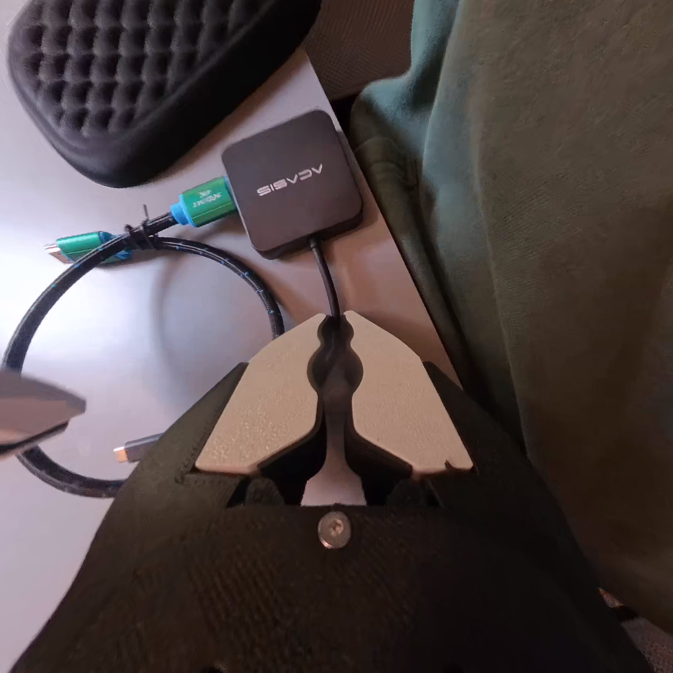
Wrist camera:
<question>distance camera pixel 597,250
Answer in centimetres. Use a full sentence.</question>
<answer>The estimated depth of pixel 597,250 from the camera is 8.0 centimeters.</answer>
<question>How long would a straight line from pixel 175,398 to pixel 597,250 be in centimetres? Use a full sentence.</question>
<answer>Taking depth into account, pixel 175,398 and pixel 597,250 are 19.2 centimeters apart.</answer>
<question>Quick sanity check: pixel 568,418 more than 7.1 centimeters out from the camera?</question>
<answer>yes</answer>
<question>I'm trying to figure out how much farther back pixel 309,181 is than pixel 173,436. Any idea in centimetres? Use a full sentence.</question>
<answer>In this image, pixel 309,181 is behind pixel 173,436 by roughly 7.0 centimeters.</answer>
